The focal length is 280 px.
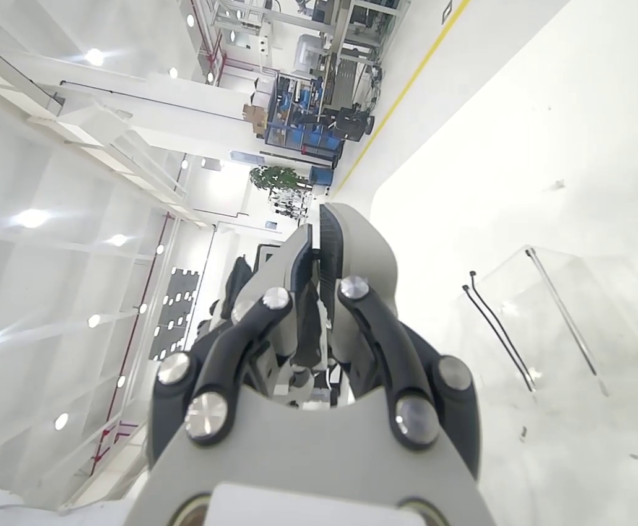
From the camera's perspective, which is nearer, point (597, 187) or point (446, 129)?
point (597, 187)

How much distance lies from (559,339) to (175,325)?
24.665ft

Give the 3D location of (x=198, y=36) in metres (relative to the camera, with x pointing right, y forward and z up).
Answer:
(-2.709, 5.406, 5.097)

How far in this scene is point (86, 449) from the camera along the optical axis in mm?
5662

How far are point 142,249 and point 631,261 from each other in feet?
24.778

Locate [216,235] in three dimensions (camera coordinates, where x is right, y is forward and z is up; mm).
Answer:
(-2709, 7185, 780)

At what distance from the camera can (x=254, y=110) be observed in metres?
4.406

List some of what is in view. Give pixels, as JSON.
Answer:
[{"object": "clear box", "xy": [593, 281]}]

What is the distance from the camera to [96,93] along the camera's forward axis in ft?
13.740

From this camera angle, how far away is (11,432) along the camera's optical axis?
420.1cm

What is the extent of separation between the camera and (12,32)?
314.9 centimetres

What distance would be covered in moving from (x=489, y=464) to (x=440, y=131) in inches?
17.35

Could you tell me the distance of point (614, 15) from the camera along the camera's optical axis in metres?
0.196

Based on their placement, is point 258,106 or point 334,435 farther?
point 258,106

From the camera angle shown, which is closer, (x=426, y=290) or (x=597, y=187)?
(x=597, y=187)

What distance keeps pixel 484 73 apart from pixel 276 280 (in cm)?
190.6

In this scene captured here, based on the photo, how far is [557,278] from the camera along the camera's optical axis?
22.8cm

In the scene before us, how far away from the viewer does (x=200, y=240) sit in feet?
23.241
